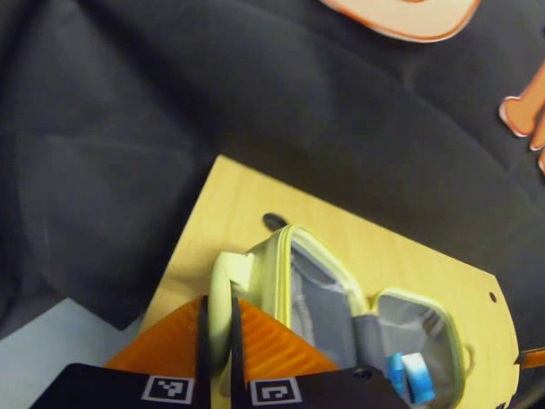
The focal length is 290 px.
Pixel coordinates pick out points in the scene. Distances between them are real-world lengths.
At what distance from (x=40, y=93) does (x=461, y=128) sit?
2.704 ft

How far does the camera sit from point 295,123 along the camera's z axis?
1.649 feet

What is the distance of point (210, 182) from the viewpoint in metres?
0.517

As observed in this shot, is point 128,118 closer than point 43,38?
No

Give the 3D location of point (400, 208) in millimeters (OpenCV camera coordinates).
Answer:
(315, 19, 655)

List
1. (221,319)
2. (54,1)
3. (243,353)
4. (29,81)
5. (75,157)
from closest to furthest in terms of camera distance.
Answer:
(243,353)
(221,319)
(54,1)
(29,81)
(75,157)

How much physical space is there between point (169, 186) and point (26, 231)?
16.56 inches

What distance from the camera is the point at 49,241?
56.7cm

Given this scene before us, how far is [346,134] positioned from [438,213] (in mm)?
376

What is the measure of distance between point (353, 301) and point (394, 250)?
14.19 inches

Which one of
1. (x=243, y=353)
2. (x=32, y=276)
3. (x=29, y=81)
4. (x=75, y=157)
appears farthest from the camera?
(x=32, y=276)

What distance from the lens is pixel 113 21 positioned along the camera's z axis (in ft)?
1.079

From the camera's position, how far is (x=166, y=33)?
36.3 centimetres

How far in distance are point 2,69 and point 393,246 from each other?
948 mm

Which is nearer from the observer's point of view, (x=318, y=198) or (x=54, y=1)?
(x=54, y=1)

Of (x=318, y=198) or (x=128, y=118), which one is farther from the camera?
(x=318, y=198)

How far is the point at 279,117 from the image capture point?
19.52 inches

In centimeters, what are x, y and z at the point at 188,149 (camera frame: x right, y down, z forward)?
(-17.7, -13.1, 57.6)

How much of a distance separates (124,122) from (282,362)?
21.58 inches

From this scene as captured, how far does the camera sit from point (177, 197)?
643 millimetres

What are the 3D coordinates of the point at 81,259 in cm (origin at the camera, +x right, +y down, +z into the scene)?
(-49.7, 18.4, 62.9)

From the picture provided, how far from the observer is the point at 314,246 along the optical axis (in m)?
0.311

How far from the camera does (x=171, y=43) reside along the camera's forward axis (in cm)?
37.8
